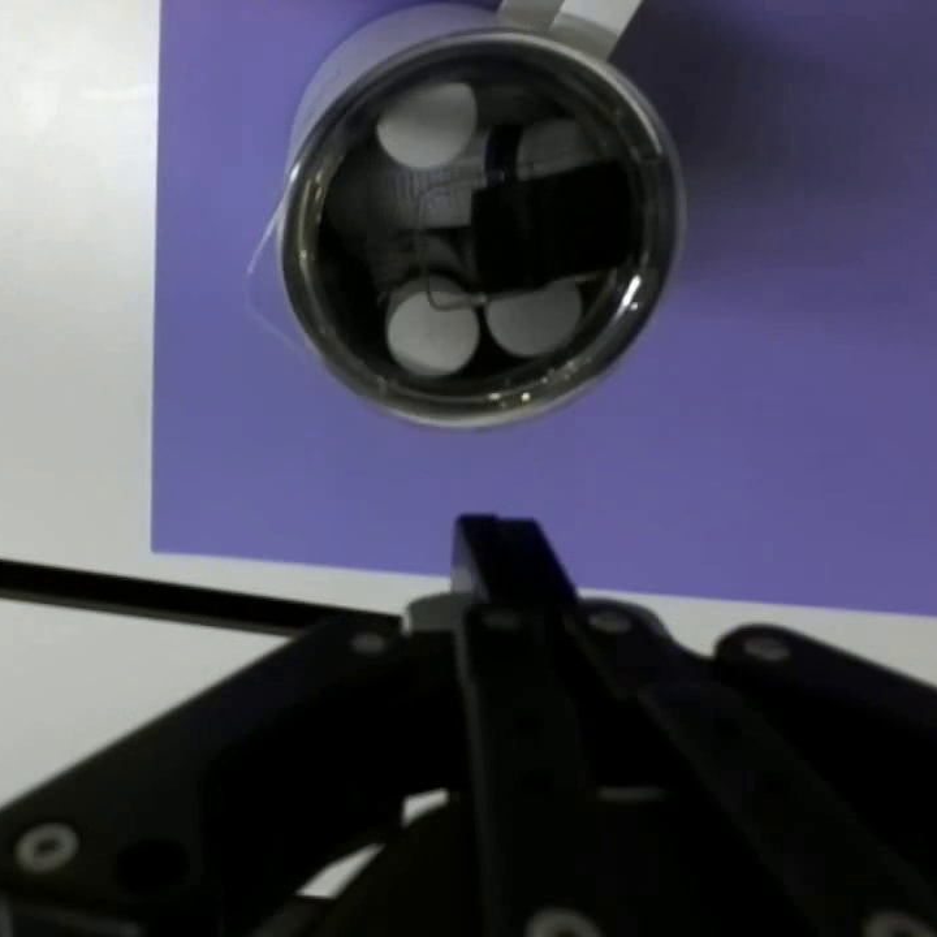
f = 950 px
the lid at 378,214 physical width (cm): 8
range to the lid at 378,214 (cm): 21
